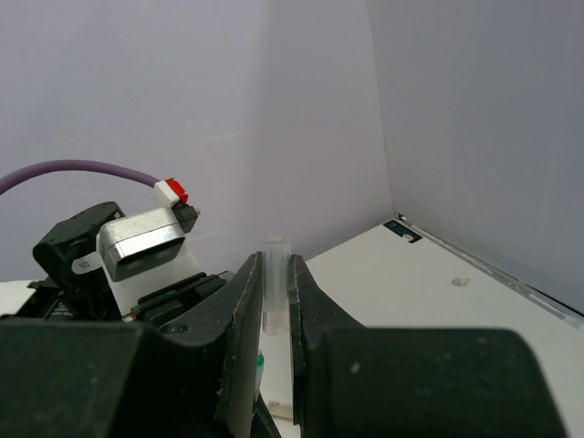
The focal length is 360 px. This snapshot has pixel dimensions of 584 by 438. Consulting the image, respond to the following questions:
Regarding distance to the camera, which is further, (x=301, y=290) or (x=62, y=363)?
(x=301, y=290)

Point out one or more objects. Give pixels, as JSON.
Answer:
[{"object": "small clear tube", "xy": [276, 246]}]

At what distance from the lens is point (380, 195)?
0.916 meters

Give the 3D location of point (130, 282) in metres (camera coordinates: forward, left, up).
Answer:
(0.225, 0.102, -0.037)

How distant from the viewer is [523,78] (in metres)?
0.504

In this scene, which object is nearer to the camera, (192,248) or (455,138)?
(455,138)

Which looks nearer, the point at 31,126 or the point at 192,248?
the point at 31,126

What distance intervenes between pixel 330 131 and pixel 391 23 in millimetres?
237

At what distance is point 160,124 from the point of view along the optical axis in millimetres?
647

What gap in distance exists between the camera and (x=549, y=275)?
23.67 inches

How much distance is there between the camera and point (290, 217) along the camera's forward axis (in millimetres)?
835

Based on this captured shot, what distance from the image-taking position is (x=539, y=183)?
54.9cm

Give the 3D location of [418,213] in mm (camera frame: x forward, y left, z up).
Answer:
(856, -302, 27)

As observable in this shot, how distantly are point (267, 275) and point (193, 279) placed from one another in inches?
4.95

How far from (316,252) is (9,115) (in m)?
0.660

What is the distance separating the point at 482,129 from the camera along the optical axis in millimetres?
602

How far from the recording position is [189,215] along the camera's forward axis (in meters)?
0.226

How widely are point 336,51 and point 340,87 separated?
0.070 metres
